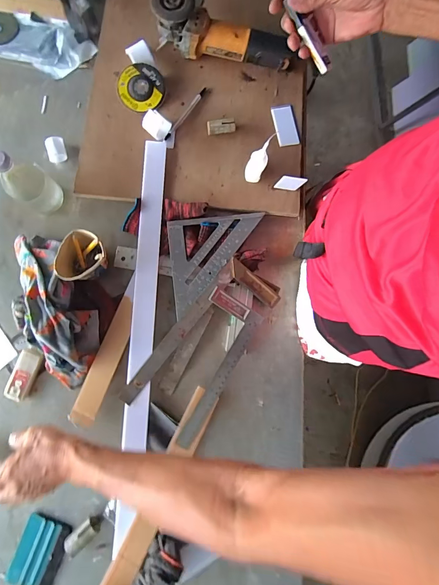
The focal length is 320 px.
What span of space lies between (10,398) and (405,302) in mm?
585

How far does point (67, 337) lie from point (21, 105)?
485 millimetres

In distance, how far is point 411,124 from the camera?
1.45m

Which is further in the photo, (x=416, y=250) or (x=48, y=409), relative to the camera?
(x=48, y=409)

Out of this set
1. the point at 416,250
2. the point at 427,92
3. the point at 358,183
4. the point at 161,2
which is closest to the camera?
the point at 416,250

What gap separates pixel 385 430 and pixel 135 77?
1.41 m

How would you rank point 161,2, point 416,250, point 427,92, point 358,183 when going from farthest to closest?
point 427,92 > point 161,2 > point 358,183 > point 416,250

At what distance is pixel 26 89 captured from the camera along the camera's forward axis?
0.56 m

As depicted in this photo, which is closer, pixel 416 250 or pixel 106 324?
pixel 416 250

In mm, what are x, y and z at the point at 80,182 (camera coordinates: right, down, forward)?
(-263, -209, 551)

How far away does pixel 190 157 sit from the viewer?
0.58 meters

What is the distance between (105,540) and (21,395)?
26.4cm

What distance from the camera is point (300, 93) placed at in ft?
2.00

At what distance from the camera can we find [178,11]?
483mm

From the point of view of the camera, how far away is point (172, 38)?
1.769 ft

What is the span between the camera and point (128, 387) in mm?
550

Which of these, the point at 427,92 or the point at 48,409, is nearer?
the point at 48,409

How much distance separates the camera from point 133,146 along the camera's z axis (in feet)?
1.85

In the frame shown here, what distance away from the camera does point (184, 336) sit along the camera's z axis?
56.6 cm

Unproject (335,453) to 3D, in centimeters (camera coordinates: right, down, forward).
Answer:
(40.1, 55.9, 133.1)

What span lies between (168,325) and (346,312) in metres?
0.29

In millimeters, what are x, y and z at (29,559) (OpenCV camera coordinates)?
(-300, 408, 534)

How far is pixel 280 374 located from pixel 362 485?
355mm
